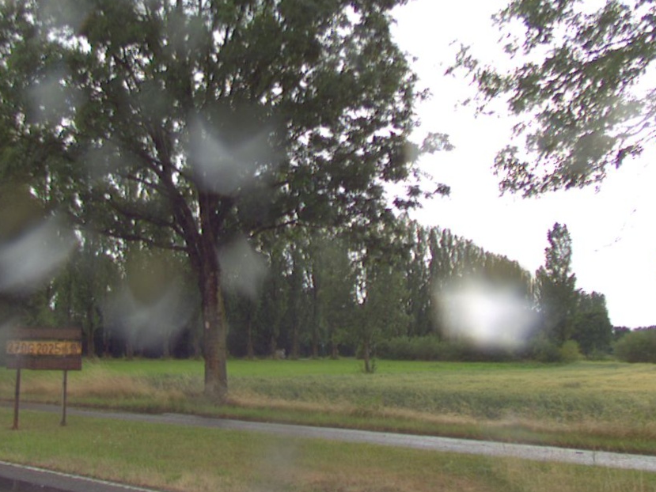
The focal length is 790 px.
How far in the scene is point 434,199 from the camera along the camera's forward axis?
65.2ft

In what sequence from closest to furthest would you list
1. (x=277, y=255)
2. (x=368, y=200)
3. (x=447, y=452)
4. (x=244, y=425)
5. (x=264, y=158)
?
(x=447, y=452) < (x=244, y=425) < (x=264, y=158) < (x=368, y=200) < (x=277, y=255)

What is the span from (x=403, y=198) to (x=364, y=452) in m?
9.38

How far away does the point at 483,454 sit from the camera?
1116 cm

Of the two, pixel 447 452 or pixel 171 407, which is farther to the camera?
pixel 171 407

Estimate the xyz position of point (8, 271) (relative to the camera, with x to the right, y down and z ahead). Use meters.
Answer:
(-11.02, 0.82, 26.05)

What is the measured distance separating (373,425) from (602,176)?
6.34 metres

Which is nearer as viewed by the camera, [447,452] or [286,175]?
[447,452]

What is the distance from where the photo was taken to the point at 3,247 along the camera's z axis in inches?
837

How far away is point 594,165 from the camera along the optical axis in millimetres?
12028

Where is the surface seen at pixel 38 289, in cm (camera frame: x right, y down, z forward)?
(-976, 137, 2557)

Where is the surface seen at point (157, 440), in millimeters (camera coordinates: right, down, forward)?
(-2719, 3029, 12235)

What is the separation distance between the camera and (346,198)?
19576 mm

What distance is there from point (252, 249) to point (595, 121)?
413 inches

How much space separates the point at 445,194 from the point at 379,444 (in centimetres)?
921

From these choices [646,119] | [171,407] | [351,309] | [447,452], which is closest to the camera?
[646,119]

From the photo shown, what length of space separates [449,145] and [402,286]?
39.4 meters

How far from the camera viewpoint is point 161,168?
71.0ft

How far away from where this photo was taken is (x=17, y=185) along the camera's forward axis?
61.1ft

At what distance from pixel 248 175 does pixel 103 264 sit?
60.1 metres

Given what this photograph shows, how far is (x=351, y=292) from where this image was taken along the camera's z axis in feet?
185

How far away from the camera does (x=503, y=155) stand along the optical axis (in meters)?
12.5

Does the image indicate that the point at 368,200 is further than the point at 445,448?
Yes
